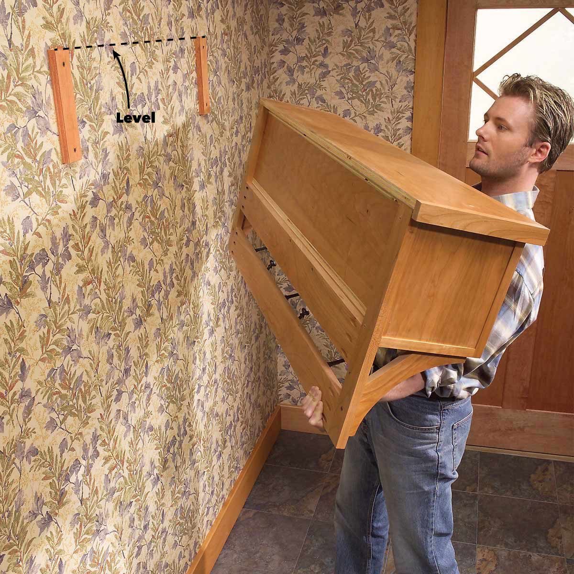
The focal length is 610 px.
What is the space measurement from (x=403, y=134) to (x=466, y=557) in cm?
171

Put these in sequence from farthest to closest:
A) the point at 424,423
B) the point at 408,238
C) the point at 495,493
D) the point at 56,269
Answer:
the point at 495,493
the point at 424,423
the point at 56,269
the point at 408,238

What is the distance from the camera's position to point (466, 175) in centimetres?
262

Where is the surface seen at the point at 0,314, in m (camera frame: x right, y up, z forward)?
(-0.52, -0.05, 1.11)

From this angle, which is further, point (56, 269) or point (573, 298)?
point (573, 298)

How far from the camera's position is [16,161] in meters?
1.13

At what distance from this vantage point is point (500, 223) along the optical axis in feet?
3.41

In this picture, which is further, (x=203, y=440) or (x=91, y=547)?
(x=203, y=440)

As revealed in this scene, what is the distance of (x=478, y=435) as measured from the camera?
116 inches

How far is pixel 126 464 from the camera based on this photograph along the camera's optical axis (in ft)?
5.29

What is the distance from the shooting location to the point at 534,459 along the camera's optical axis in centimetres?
287

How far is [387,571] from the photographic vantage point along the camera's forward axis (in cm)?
220

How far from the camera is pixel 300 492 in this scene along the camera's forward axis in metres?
2.63

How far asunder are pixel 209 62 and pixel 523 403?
2.06m

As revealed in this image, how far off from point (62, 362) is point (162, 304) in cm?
48

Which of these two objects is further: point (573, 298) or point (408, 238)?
point (573, 298)

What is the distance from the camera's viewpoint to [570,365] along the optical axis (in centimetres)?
276

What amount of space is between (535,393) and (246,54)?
198 centimetres

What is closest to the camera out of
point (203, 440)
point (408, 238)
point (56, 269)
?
point (408, 238)

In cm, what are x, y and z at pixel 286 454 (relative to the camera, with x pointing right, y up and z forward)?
(0, -80, 292)

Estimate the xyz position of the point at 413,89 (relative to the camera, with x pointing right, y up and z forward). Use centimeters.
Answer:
(54, 84, 258)

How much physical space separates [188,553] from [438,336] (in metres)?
1.34

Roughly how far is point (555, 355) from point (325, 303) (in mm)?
1894
